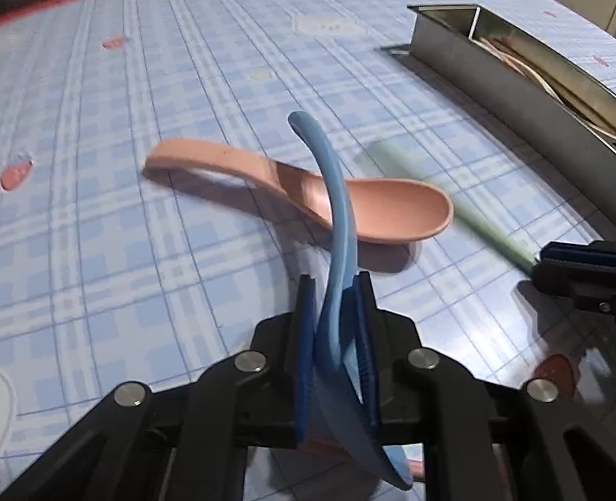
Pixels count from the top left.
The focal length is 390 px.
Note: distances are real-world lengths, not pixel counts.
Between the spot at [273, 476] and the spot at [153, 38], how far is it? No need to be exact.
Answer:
32 centimeters
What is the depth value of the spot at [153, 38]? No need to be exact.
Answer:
27 centimeters
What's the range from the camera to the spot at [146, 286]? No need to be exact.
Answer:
15 centimeters
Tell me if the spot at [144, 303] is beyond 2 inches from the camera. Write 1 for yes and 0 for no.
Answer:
1
